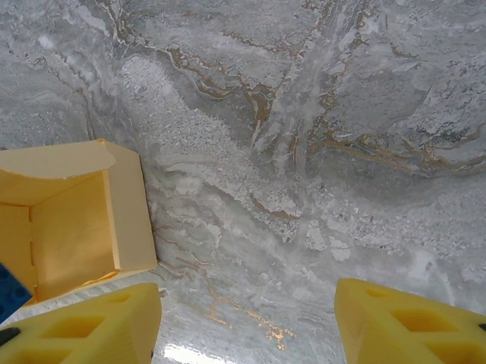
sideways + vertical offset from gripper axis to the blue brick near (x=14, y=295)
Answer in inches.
6 inches left, then 3 inches down.

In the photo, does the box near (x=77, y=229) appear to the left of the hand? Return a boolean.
True

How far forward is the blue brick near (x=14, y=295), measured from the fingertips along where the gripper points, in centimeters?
Approx. 7 centimeters.

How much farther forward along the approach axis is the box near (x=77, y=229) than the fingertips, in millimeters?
Approx. 165 millimeters.

